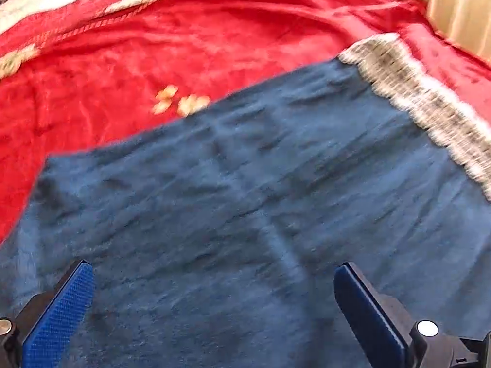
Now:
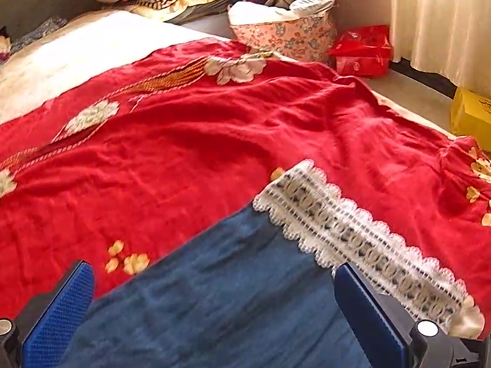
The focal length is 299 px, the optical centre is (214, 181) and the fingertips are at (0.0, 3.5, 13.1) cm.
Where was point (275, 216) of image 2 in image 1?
[365, 71]
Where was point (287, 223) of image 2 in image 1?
[377, 80]
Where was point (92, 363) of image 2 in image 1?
[124, 209]
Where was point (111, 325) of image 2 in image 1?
[160, 160]
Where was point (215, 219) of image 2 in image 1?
[296, 67]
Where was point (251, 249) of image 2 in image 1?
[342, 95]
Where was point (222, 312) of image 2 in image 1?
[321, 149]
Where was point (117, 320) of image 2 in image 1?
[170, 152]
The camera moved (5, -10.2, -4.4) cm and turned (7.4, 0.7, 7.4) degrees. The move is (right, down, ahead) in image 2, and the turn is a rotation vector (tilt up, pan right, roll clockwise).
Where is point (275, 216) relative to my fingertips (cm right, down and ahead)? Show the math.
Same point in image 1: (365, 71)
Lens distortion: too large to triangulate
Estimated depth ≈ 25.1 cm
Right of the camera = (x - centre x) · depth / focal length = (275 - 214) · 25.1 / 299 = 5.1 cm
Down from the camera = (y - centre y) · depth / focal length = (216 - 181) · 25.1 / 299 = 2.9 cm
From the fingertips = (right, down, depth) - fingertips = (5.1, 2.9, 25.1) - (0.0, 3.5, 13.1) = (5.1, -0.6, 12.0) cm
Between the fingers? no
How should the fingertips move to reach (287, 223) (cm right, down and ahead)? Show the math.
Same point in image 1: (377, 80)
Lens distortion: too large to triangulate
Estimated depth ≈ 24.9 cm
Right of the camera = (x - centre x) · depth / focal length = (287 - 214) · 24.9 / 299 = 6.1 cm
Down from the camera = (y - centre y) · depth / focal length = (223 - 181) · 24.9 / 299 = 3.5 cm
From the fingertips = (right, down, depth) - fingertips = (6.1, 3.5, 24.9) - (0.0, 3.5, 13.1) = (6.1, 0.0, 11.8) cm
Between the fingers? no
